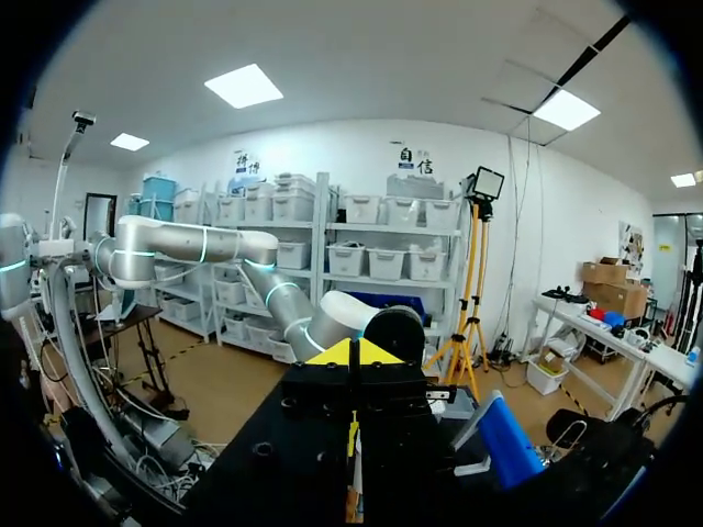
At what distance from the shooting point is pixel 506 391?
1512 mm

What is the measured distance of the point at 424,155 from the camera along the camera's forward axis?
2.229 m

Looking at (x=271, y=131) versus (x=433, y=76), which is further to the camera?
(x=271, y=131)

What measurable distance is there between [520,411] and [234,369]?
8.360 ft

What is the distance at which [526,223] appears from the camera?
2117 mm

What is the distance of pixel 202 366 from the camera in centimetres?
167.8

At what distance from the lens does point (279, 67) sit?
1354 mm

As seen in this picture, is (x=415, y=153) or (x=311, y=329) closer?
(x=311, y=329)

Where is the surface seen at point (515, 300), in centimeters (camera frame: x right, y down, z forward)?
(184.2, 50.6, 218.9)

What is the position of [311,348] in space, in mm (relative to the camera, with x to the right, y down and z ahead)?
(-81, 165, 388)

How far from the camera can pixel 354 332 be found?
0.378 metres

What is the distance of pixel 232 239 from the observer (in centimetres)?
58.0

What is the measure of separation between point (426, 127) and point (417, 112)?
22.4 cm

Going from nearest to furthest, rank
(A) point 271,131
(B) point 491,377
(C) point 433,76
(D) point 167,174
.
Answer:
1. (C) point 433,76
2. (B) point 491,377
3. (A) point 271,131
4. (D) point 167,174

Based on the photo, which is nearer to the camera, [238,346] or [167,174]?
[238,346]

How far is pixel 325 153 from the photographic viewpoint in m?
2.368

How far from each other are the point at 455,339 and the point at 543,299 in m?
1.108

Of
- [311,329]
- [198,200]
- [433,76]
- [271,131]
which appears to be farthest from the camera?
[271,131]

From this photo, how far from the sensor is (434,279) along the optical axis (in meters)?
1.748

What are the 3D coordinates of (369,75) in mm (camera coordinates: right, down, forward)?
(111, -1518, 1503)

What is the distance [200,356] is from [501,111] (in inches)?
154.98

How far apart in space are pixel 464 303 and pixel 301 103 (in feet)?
7.920

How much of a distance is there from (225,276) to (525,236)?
3574 mm
